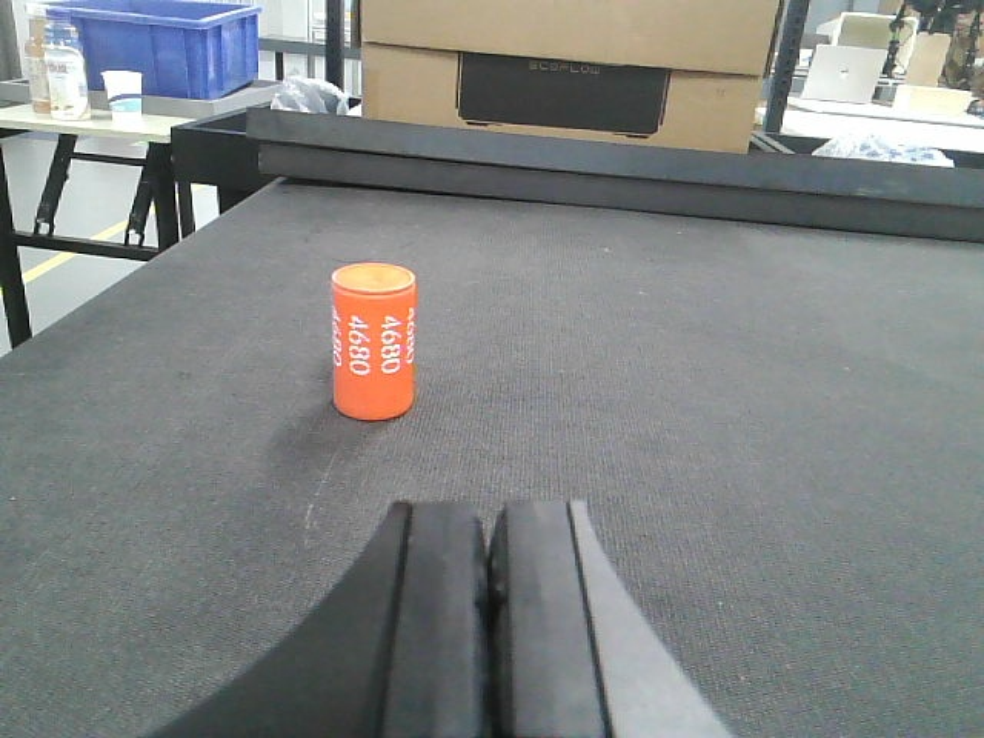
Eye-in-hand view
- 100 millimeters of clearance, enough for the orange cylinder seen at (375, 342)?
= yes
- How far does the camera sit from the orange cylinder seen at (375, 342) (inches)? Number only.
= 16.1
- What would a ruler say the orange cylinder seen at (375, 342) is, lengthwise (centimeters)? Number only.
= 8.8
